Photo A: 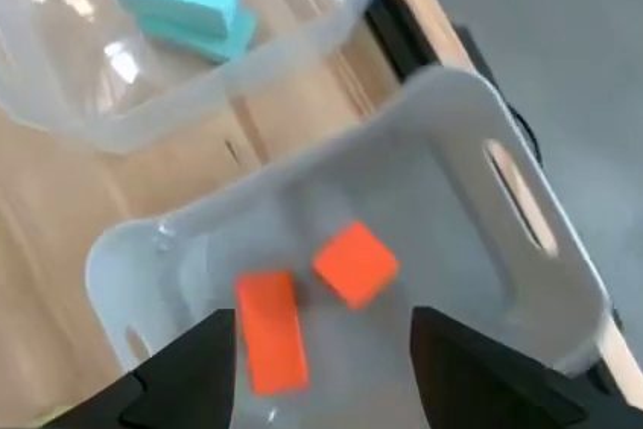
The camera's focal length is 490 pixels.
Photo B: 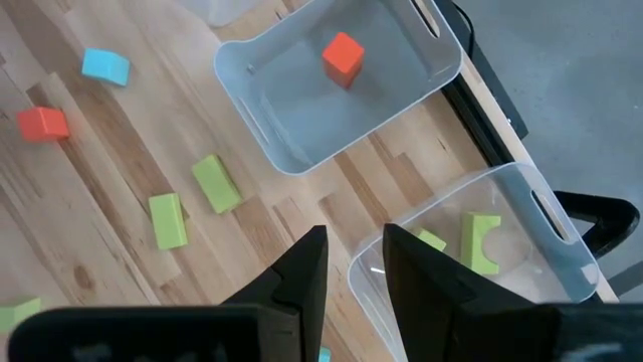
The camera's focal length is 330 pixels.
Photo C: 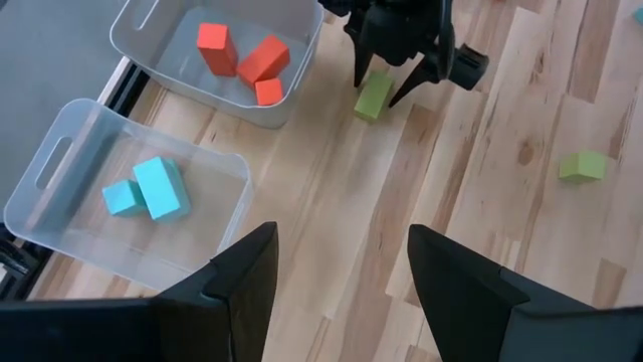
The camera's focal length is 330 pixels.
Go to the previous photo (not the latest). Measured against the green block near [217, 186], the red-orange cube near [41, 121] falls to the left in the image.
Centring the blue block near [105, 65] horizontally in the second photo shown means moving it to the right.
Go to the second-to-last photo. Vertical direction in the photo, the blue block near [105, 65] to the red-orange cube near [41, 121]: down.
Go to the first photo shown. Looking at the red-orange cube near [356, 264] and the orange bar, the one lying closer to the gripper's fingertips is the red-orange cube.
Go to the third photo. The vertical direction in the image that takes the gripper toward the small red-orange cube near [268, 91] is up.
